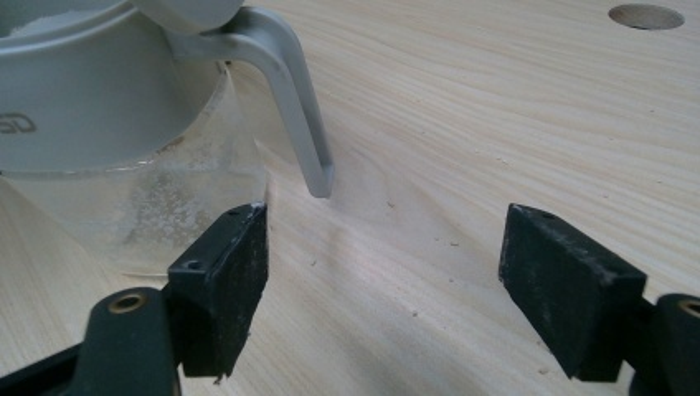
* **the surface at (515,284) depth estimate:** 9 centimetres
* **distance the surface at (395,340) to the surface at (255,183):** 9 centimetres
* **camera depth of the surface at (395,340):** 13 centimetres
* **the surface at (255,183) depth from viewpoint:** 17 centimetres
* **farther of the surface at (43,259) and the surface at (339,352):** The surface at (43,259)
* **the surface at (243,167) observed depth:** 16 centimetres
* **the surface at (297,269) depth (from camera):** 15 centimetres
